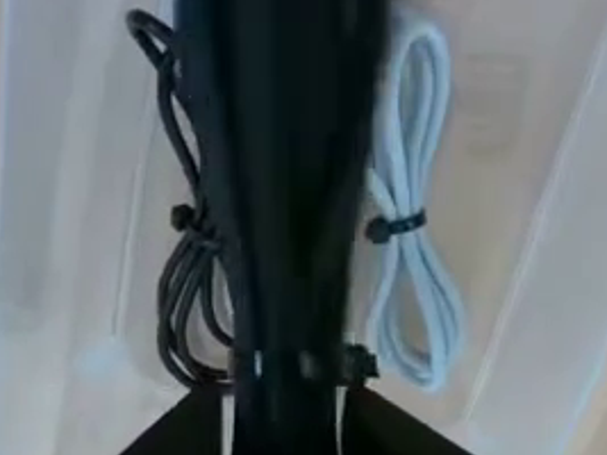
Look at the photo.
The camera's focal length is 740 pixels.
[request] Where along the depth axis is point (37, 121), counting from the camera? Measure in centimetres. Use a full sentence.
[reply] Seen from the camera, point (37, 121) lies at a depth of 23.2 cm.
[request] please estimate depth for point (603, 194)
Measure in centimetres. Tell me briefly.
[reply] Looking through the camera, point (603, 194) is about 22.5 cm away.
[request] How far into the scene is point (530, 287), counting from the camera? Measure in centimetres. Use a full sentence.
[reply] From the look of it, point (530, 287) is 23.2 cm from the camera.
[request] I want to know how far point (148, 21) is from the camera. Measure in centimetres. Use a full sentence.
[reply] From the viewpoint of this photo, point (148, 21) is 21.9 cm away.
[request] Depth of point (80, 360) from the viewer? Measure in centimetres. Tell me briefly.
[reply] Point (80, 360) is at a depth of 25.0 cm.
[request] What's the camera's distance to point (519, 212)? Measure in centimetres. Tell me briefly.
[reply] Point (519, 212) lies at roughly 22.7 cm from the camera.
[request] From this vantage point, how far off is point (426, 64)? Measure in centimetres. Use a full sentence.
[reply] Seen from the camera, point (426, 64) lies at a depth of 21.4 cm.
